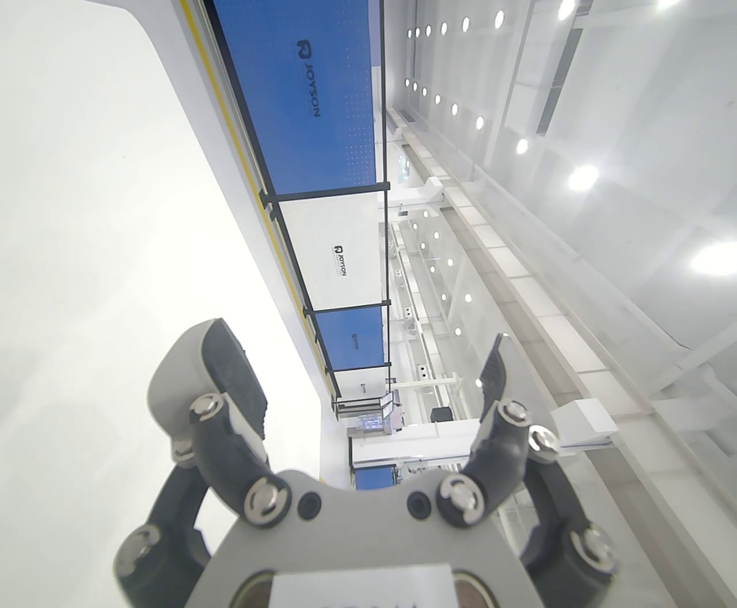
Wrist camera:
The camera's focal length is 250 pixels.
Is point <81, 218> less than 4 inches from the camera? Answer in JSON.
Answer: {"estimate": false}
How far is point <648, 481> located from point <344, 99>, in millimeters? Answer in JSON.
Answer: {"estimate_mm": 3964}
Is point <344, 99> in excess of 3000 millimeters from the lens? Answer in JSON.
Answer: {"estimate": false}
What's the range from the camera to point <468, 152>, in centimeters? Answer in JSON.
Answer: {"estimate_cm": 535.3}
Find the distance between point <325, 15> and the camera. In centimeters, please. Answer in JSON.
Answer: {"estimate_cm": 130.0}
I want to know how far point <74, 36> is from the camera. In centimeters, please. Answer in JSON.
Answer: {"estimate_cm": 18.7}
